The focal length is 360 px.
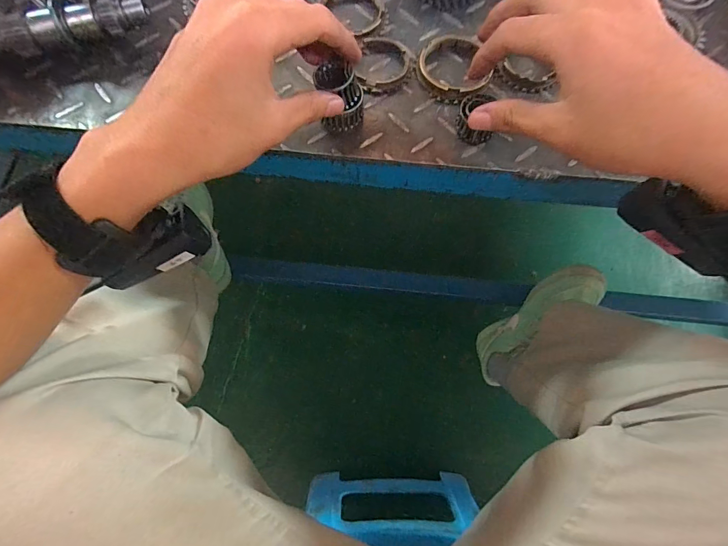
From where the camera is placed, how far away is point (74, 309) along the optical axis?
302 millimetres

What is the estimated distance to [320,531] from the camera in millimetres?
377

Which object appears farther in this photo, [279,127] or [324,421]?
[324,421]

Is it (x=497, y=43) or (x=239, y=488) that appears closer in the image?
(x=497, y=43)

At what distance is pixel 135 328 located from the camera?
30.6 cm

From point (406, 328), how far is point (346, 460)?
34.6 cm

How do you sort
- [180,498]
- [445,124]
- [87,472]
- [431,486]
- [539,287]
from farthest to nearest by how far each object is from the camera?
[431,486], [539,287], [445,124], [180,498], [87,472]

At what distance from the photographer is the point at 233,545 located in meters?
0.277

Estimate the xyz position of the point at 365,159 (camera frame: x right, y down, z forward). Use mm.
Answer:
(1, -88, 285)

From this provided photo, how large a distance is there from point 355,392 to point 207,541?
669 millimetres

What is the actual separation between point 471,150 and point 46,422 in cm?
32.5

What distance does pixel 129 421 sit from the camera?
243mm

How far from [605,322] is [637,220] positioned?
25.7cm

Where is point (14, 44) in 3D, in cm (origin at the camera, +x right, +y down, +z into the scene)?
(-26.8, -17.5, 28.0)

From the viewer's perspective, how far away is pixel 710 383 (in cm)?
25.5

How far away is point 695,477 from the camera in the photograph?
0.230 metres

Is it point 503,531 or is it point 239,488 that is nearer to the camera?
point 239,488

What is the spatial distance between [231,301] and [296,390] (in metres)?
0.273

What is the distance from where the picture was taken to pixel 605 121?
190mm

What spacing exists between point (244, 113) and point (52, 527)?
0.796 feet

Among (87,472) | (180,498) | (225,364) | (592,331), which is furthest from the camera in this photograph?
(225,364)

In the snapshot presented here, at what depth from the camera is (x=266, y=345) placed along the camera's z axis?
91.5 cm

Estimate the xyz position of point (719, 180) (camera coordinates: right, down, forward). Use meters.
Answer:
(0.167, -0.044, 0.172)
